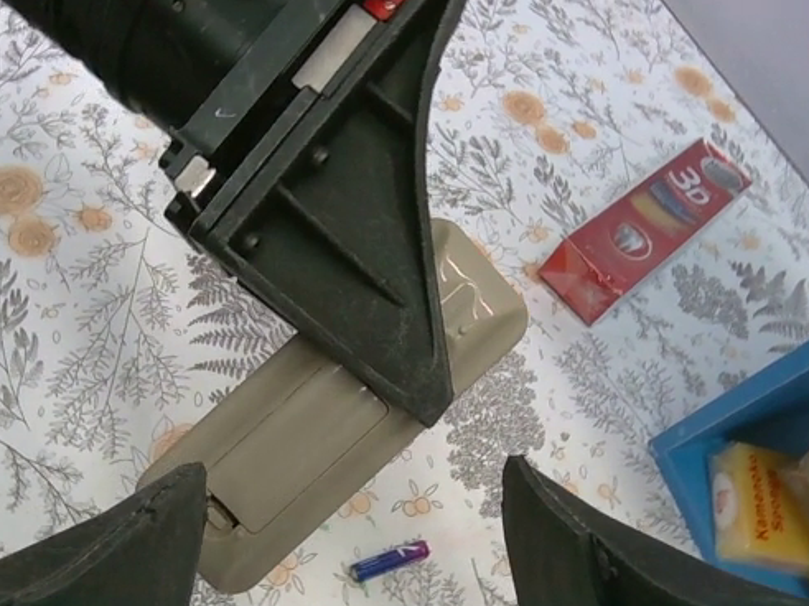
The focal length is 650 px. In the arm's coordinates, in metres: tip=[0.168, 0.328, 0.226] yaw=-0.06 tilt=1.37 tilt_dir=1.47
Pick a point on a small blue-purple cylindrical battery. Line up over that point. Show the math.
Small blue-purple cylindrical battery: at (409, 552)
Going straight down, the gripper lands at: (318, 541)
Gap right in the picture: about 0.070 m
Gap up in the picture: about 0.036 m
Picture right, in the arm's axes = (cos(yaw), sin(yaw)) = (cos(-0.06), sin(-0.06)) = (0.998, -0.060)
Picture up, in the arm's axes = (-sin(yaw), cos(yaw)) = (0.060, 0.998)
Move = gap right * picture right + gap up * picture up = 0.070 * (0.998, -0.060) + 0.036 * (0.060, 0.998) = (0.072, 0.032) m
Target = tip + move = (0.168, 0.328) + (0.072, 0.032) = (0.240, 0.360) m
Distance to move = sqrt(0.072^2 + 0.032^2) = 0.079 m
Lined up already (within 0.02 m)? 0.079 >= 0.02, so no
